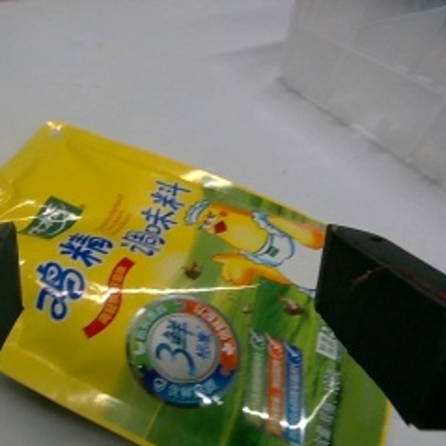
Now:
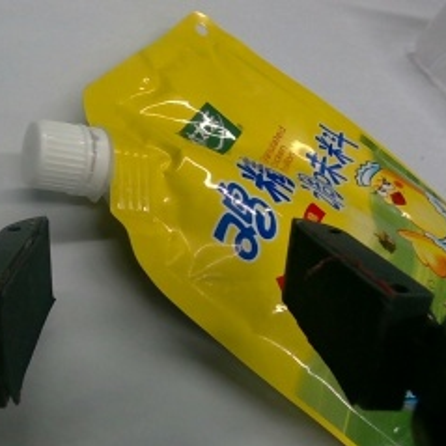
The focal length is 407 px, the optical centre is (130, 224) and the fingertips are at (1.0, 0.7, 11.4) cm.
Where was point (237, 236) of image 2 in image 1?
[52, 303]
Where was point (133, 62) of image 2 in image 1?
out of view
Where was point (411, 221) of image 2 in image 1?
[229, 243]
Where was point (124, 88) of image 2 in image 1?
out of view
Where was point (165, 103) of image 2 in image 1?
[14, 208]
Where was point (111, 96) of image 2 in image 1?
out of view
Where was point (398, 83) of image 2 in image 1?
[265, 109]
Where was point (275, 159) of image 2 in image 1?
[111, 224]
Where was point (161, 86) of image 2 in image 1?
[13, 195]
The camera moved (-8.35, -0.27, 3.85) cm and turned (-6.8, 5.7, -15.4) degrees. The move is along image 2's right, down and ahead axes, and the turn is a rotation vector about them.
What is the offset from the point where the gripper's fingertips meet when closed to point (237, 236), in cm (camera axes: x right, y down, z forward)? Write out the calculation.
In image 1: (52, 303)
Lens distortion: small
Without the rotation = (52, 303) rotated by (6.8, -5.7, 15.4) degrees = (-1, 227)
Disparity in x = -1 - 237 = -238 px
Pixels from centre = -1 - 130 = -131 px
Depth = (focal length * move right - pixels from centre * move ahead) / disparity = (407 * (-8.35) - (-131) * 3.85) / (-238) = (-3398.45 - (-504.35)) / (-238) = -2894.1 / (-238) = 12.2 cm
Right of the camera = (x - centre x) * depth / focal length = (237 - 130) * 12.2 / 407 = 3.2 cm
Down from the camera = (y - centre y) * depth / focal length = (236 - 224) * 12.2 / 407 = 0.4 cm
Offset = (right, down, depth) - fingertips = (3.2, 0.4, 12.2) - (1.0, 0.7, 11.4) = (2.2, -0.3, 0.8) cm
Between the fingers? maybe
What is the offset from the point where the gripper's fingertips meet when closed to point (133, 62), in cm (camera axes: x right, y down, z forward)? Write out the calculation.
In image 1: out of view, so can't triangulate
Depth by eye ~ 16.4 cm
Right of the camera = (x - centre x) * depth / focal length = (133 - 130) * 16.4 / 407 = 0.1 cm
Down from the camera = (y - centre y) * depth / focal length = (62 - 224) * 16.4 / 407 = -6.5 cm
Offset = (right, down, depth) - fingertips = (0.1, -6.5, 16.4) - (1.0, 0.7, 11.4) = (-0.9, -7.2, 5.0) cm
Between the fingers? no
